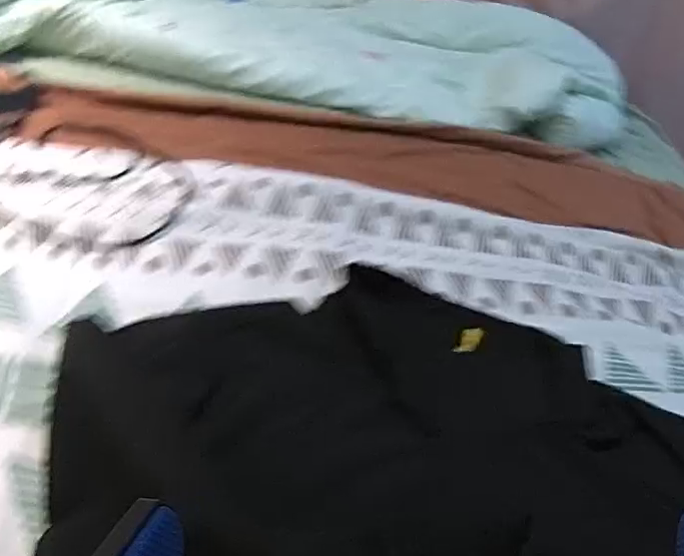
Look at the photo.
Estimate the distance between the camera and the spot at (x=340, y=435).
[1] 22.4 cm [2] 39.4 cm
2
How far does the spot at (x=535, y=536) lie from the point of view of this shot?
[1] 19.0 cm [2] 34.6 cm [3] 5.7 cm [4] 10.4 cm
2
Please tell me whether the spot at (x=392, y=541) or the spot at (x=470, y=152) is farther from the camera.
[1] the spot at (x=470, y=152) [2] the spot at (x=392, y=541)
1
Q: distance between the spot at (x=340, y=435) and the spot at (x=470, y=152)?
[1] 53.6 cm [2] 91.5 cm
1
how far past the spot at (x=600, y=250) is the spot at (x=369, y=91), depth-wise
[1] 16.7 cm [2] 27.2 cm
1
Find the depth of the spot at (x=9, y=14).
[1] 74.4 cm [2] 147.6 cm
1
